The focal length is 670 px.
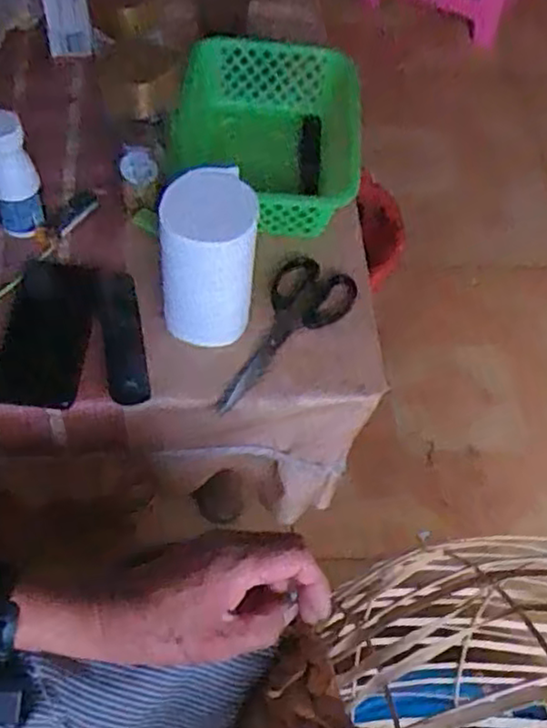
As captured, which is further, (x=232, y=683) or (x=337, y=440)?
(x=337, y=440)

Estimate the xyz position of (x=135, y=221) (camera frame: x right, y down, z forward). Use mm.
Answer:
(-147, -140, 736)

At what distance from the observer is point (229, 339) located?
0.64 metres

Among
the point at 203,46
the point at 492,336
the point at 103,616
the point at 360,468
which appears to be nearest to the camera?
the point at 103,616

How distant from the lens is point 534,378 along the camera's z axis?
3.912 feet

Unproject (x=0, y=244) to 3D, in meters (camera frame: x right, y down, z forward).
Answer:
(-0.276, -0.113, 0.690)

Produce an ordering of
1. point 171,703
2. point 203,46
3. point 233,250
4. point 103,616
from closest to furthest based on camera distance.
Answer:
point 103,616 → point 171,703 → point 233,250 → point 203,46

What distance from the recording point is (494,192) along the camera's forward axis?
1.52m

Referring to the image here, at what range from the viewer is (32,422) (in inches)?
23.39

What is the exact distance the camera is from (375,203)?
113.9cm

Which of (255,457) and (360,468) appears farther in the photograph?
(360,468)

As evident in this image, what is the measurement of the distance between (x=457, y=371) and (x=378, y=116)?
0.71m

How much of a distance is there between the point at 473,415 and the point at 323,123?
0.54 m

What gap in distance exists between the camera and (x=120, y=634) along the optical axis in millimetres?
382

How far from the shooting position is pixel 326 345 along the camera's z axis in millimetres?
651

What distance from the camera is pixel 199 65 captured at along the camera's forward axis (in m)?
0.82

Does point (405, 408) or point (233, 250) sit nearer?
point (233, 250)

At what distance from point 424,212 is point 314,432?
3.073 feet

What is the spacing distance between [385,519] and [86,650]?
2.324ft

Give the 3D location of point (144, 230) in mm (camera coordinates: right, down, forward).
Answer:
(-138, -132, 739)

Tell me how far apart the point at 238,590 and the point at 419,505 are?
709 millimetres

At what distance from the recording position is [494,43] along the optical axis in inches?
68.91

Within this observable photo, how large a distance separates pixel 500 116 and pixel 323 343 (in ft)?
3.91
